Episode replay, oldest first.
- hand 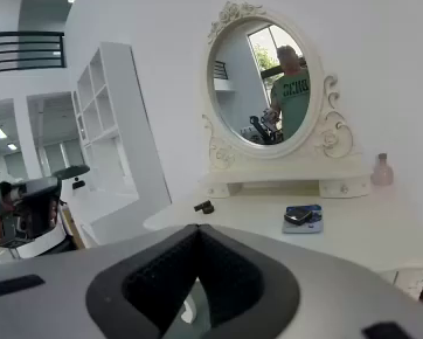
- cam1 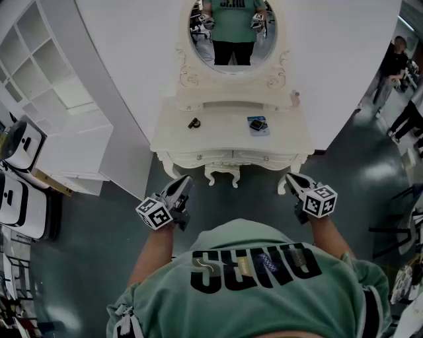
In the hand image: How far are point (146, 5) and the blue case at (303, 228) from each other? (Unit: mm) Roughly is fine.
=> 1600 mm.
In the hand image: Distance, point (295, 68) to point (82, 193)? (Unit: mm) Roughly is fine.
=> 2395 mm.
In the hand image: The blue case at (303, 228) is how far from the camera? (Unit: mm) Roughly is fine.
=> 492 mm.
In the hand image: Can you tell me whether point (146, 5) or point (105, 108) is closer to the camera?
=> Point (146, 5).
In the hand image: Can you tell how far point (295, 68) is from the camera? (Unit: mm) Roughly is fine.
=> 627 mm.
